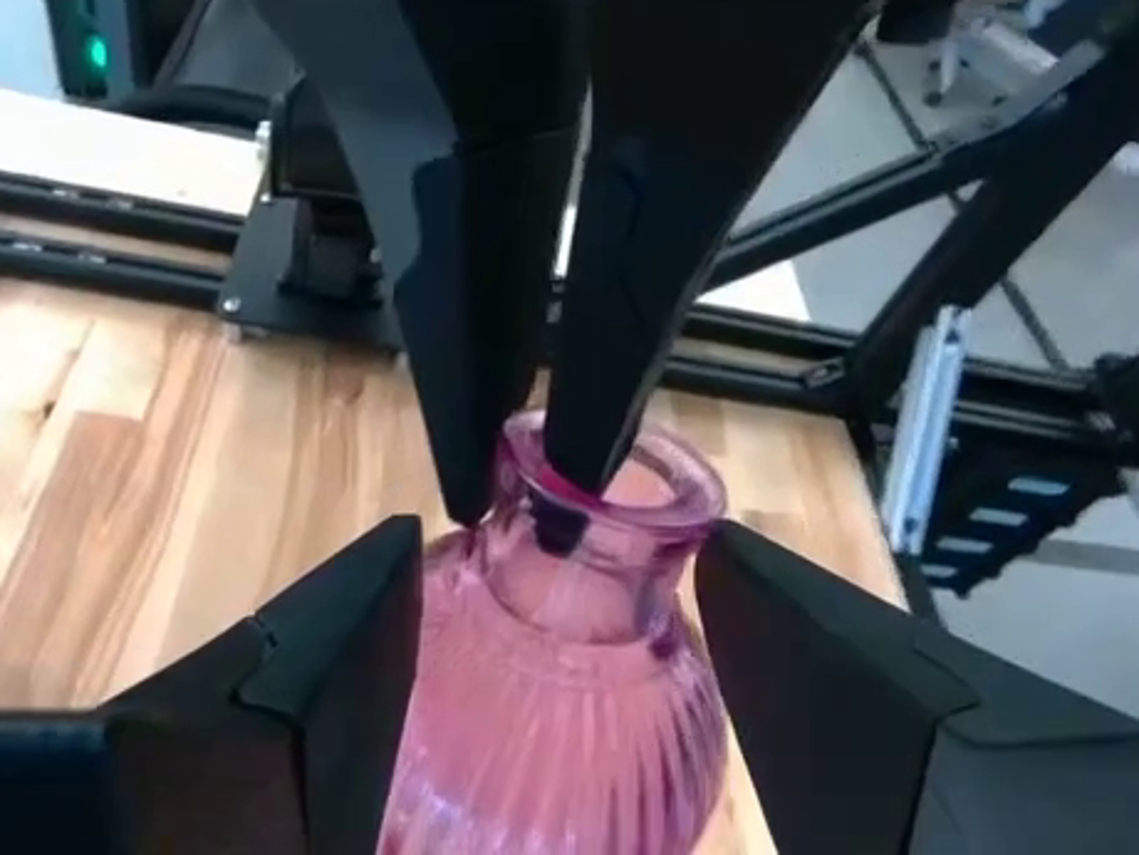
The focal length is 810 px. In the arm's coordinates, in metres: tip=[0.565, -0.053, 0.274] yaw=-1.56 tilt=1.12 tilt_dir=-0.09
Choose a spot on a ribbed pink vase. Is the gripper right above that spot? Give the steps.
Ribbed pink vase: at (560, 747)
Going straight down, the gripper lands at: (572, 555)
Gap right in the picture ≈ 0.002 m
Gap up in the picture ≈ -0.021 m
Picture right, in the arm's axes = (cos(yaw), sin(yaw)) = (cos(-1.56), sin(-1.56)) = (0.011, -1.000)
Picture up, in the arm's axes = (-sin(yaw), cos(yaw)) = (1.000, 0.011)
Move = gap right · picture right + gap up · picture up = 0.002 · (0.011, -1.000) + (-0.021) · (1.000, 0.011) = (-0.021, -0.002) m
Goal = tip + move = (0.565, -0.053) + (-0.021, -0.002) = (0.544, -0.055) m
Distance to move = √((-0.021)² + (-0.002)²) = 0.021 m
Lined up (within 0.02 m)? 0.021 ≥ 0.02, so no
